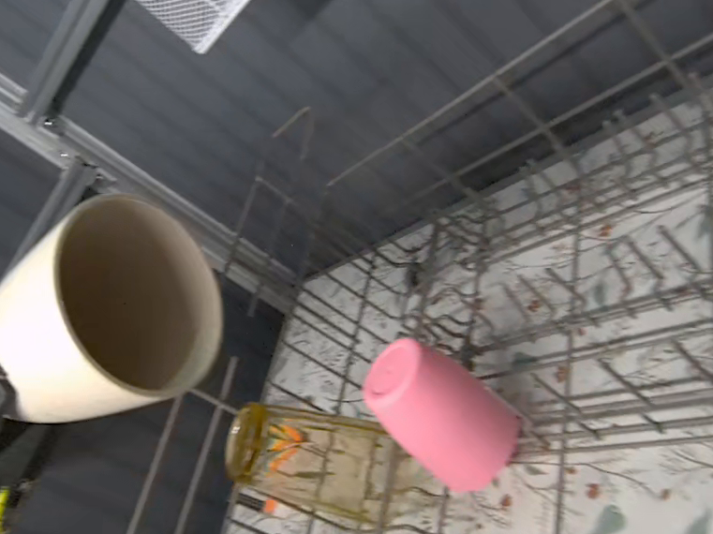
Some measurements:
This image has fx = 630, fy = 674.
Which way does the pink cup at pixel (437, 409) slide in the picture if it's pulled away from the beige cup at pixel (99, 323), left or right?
right

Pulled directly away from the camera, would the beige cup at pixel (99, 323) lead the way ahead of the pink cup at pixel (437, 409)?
no

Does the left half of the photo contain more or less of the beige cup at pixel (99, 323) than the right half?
more

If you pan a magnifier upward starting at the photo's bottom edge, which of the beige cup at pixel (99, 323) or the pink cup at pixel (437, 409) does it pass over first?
the pink cup

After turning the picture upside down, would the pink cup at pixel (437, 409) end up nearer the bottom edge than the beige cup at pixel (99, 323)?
no

